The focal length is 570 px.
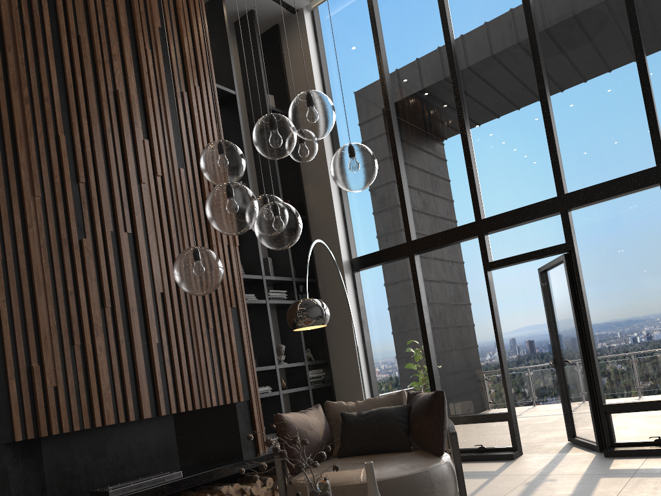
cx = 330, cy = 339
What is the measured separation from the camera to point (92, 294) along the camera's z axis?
14.9 ft

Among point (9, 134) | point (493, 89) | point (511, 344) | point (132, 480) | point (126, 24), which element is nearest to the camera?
point (9, 134)

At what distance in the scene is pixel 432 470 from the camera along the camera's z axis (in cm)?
407

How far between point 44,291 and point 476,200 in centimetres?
425

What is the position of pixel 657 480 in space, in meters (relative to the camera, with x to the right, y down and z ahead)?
(2.42, 1.04, 4.18)

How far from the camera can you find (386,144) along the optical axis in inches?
267

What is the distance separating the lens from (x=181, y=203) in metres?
5.40

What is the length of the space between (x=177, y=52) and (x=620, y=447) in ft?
19.0

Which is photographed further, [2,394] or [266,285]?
[266,285]

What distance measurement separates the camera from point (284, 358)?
262 inches

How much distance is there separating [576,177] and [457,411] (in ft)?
8.87

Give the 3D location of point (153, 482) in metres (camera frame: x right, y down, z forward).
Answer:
(-1.50, 1.21, 4.78)

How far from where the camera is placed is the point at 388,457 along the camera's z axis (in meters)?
4.53

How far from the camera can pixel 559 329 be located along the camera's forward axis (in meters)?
6.12

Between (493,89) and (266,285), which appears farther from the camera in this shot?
(266,285)

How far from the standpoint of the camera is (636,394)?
5.26m

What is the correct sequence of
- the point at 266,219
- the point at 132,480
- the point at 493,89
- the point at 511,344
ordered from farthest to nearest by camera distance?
the point at 511,344
the point at 493,89
the point at 132,480
the point at 266,219

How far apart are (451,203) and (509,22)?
6.16 ft

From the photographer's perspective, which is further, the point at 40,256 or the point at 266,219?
the point at 40,256

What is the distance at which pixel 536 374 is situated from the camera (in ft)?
34.0

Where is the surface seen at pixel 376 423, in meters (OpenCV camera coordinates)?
(0.39, 0.71, 4.78)

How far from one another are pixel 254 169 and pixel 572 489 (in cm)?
511

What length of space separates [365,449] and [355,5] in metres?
5.49
